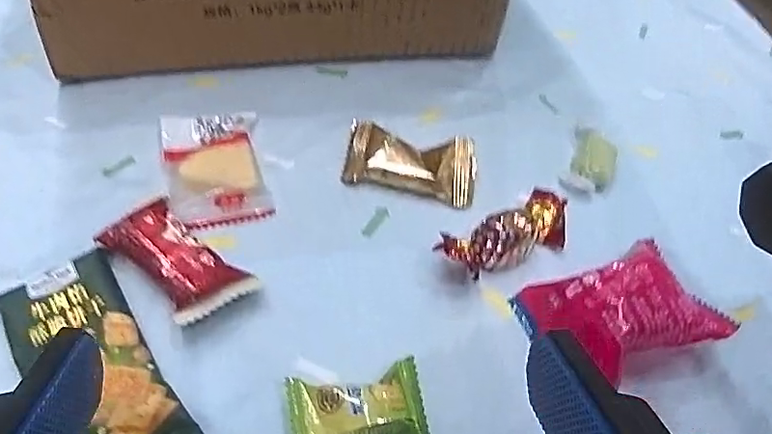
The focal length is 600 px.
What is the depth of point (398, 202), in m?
0.244
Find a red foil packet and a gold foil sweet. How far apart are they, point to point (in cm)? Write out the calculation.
Red foil packet: pixel (179, 261), depth ≈ 20.4 cm
Gold foil sweet: pixel (409, 162), depth ≈ 24.6 cm
Difference in the image plane ≈ 9.4 cm
Depth difference = 24.6 − 20.4 = 4.2 cm
Distance = √(difference in the image plane² + depth difference²) = √(9.4² + 4.2²) = 10.3 cm
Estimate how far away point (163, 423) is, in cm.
17.4
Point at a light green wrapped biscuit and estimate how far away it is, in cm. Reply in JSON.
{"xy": [358, 413], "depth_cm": 17.3}
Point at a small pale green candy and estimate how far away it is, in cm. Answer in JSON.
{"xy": [592, 160], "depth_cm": 24.9}
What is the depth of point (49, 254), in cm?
22.4
